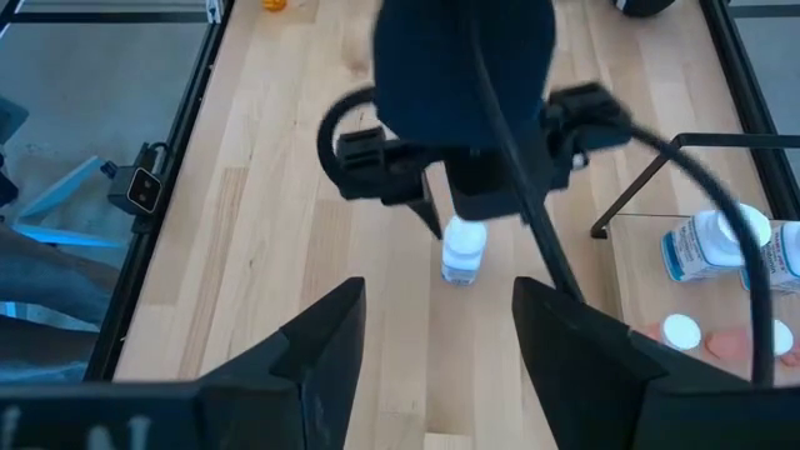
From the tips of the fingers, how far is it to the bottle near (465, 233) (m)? About 0.272 m.
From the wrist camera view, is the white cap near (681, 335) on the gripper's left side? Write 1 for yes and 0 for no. 0
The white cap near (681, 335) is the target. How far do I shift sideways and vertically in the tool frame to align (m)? 0.207 m right, 0.135 m down.
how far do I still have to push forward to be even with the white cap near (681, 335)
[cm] About 16.3 cm.
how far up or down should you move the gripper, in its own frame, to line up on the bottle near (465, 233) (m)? 0.086 m down.
